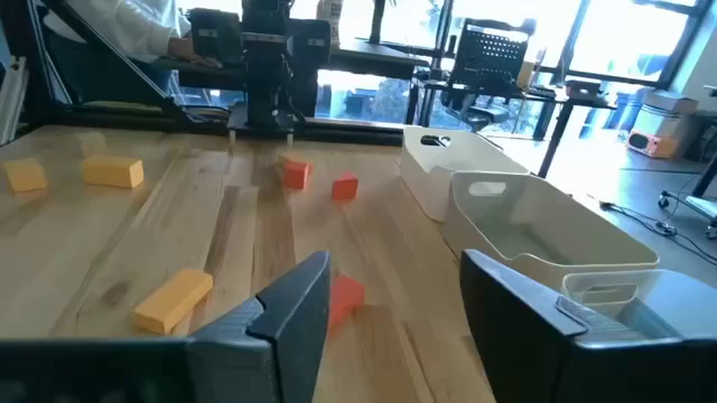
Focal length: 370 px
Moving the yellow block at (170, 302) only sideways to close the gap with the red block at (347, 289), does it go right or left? right
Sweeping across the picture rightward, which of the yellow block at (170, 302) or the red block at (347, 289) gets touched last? the red block
